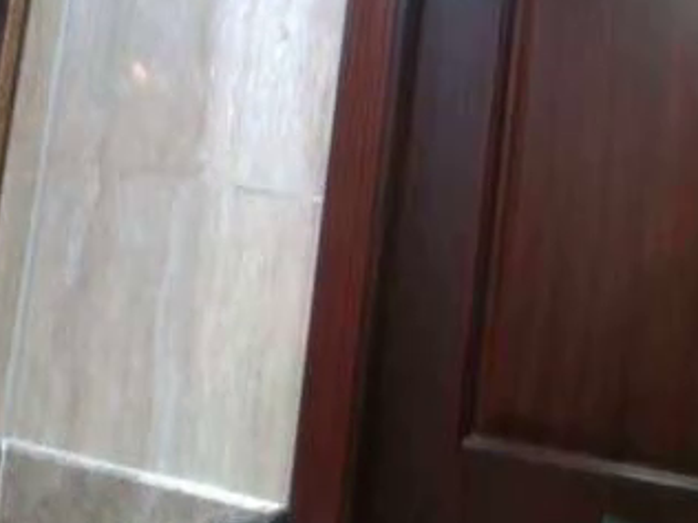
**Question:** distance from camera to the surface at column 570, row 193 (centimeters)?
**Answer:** 96.7

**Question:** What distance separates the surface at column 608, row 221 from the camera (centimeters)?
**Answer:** 95.2

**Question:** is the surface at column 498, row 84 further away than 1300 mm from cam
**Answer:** no

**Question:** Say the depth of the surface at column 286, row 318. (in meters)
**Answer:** 0.925

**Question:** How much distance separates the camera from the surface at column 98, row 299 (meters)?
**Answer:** 0.977

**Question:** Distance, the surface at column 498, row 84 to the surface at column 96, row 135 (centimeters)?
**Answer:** 55.4

